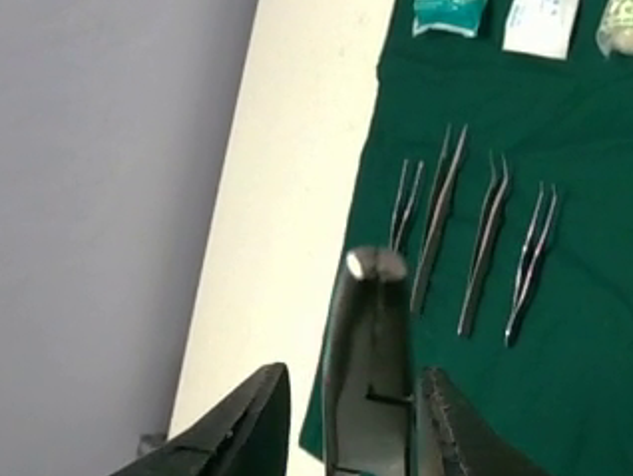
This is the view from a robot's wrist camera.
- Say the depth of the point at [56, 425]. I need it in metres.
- Approximately 0.804 metres.
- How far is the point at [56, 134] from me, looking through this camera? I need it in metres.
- Approximately 0.749 metres.
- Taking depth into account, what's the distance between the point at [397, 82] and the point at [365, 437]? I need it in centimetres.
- Approximately 47.4 centimetres.
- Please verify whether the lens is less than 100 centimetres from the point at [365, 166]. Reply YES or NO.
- YES.
